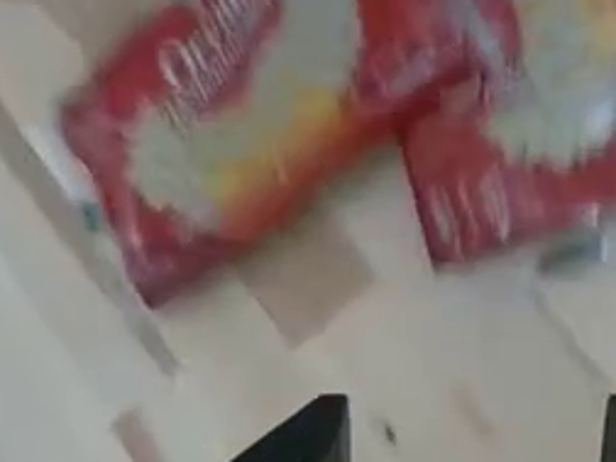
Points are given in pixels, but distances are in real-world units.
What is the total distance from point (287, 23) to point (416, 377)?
0.477 feet

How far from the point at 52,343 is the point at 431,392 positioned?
17.6cm

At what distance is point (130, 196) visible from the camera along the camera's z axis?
0.342 m

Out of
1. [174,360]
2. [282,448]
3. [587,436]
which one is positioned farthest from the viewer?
[174,360]

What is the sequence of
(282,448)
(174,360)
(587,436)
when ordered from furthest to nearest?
1. (174,360)
2. (587,436)
3. (282,448)

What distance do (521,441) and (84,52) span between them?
0.257 m

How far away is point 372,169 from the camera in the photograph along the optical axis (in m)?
0.315

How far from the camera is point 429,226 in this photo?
0.968ft

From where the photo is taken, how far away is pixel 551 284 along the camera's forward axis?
28.2 centimetres

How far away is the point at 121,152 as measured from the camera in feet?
1.132

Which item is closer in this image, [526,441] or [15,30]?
[526,441]

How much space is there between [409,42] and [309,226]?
0.268 feet

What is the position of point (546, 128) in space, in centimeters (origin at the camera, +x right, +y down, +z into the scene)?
(8.5, -3.7, 27.7)

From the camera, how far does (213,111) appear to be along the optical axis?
0.325m

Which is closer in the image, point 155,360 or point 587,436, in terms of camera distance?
point 587,436

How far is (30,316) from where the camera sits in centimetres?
37.3

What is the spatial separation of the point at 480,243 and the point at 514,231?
0.045ft

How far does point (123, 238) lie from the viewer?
339mm

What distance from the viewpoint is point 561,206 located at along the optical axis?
0.268m

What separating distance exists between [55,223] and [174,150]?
7.9cm

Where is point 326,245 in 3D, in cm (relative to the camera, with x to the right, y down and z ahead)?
(0.8, 0.6, 32.0)

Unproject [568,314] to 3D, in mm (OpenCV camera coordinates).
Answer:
(95, 30, 279)

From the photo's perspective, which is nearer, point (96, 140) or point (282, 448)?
point (282, 448)
